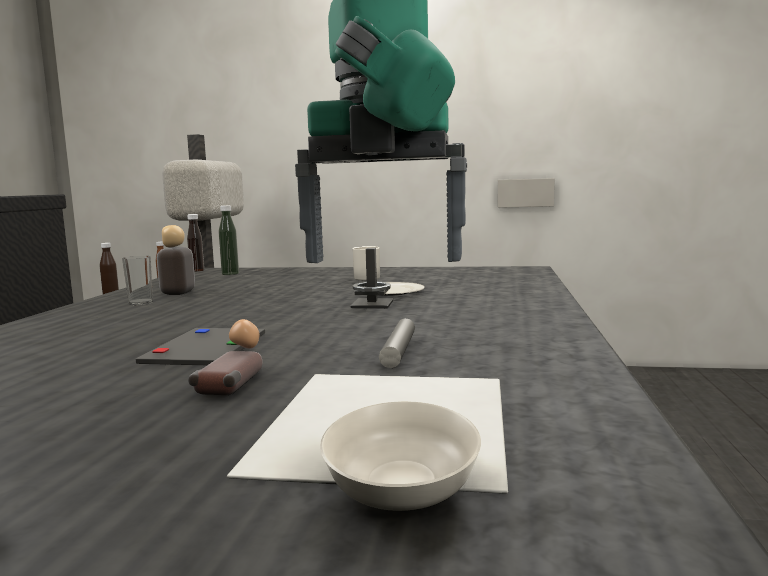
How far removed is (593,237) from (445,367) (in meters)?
2.592

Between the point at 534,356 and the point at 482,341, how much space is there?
0.125 metres

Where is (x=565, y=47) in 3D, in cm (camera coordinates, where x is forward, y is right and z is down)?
(315.7, 94.6, -125.4)

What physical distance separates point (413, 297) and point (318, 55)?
7.504 ft

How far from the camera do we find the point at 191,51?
3478mm

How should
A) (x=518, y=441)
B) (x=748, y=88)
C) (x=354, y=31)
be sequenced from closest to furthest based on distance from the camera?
(x=354, y=31) < (x=518, y=441) < (x=748, y=88)

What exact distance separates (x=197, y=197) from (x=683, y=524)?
258.3 centimetres

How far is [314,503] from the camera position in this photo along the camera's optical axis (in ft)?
1.843

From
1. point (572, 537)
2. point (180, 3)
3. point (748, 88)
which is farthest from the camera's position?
point (180, 3)

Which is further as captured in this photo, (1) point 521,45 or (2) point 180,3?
(2) point 180,3

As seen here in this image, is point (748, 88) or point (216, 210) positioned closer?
point (216, 210)

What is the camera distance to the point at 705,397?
113.80 inches

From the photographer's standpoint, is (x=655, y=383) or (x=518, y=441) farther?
(x=655, y=383)

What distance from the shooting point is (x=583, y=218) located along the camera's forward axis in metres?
3.290

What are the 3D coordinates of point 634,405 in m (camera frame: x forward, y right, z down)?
(0.780, 0.323, 0.151)

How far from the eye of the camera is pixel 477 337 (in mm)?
1138

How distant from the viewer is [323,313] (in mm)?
1387

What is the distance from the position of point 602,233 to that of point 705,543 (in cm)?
299.5

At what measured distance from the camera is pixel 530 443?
0.676 metres

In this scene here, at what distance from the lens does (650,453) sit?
644mm

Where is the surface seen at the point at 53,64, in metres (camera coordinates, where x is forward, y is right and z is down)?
(3.784, -2.065, -1.397)

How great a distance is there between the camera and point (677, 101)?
3.116m

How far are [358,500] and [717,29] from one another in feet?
11.033
